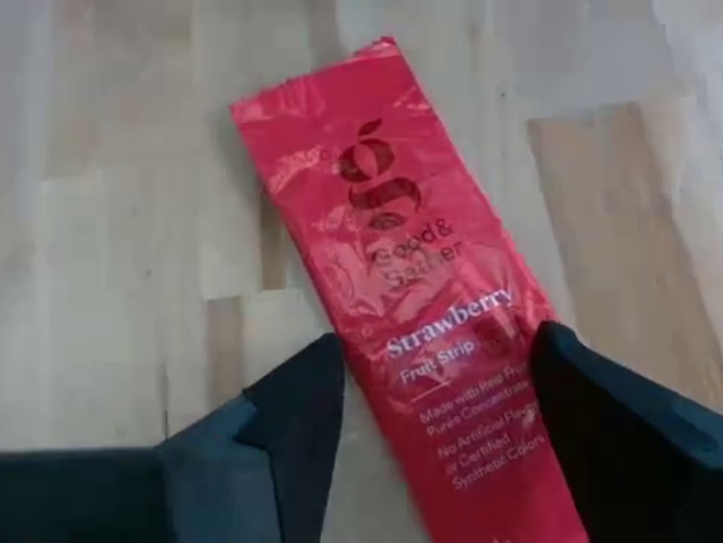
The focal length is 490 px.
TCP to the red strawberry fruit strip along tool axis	1.0cm
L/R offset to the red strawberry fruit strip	1.0cm to the left
